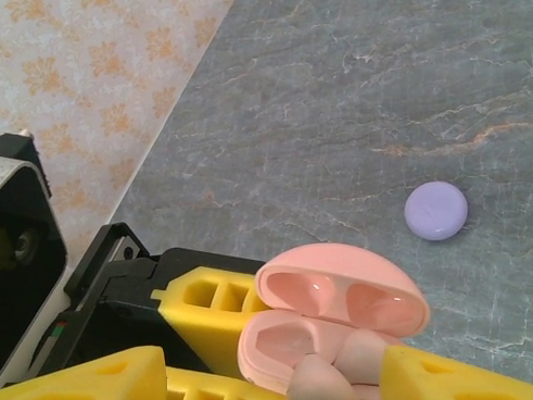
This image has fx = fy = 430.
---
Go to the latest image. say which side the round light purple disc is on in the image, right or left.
right
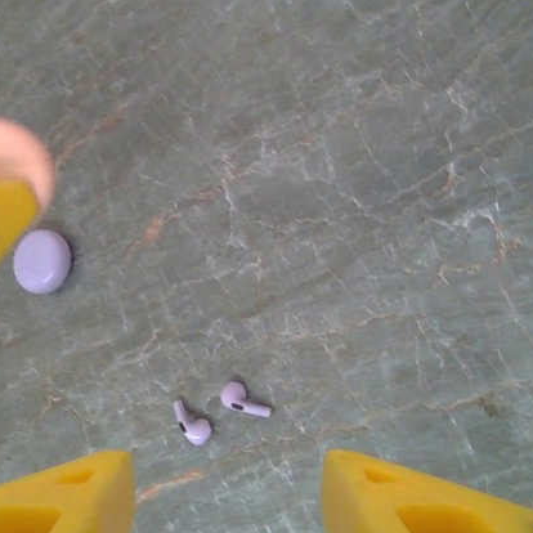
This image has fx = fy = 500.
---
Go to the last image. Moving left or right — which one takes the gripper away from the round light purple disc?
right
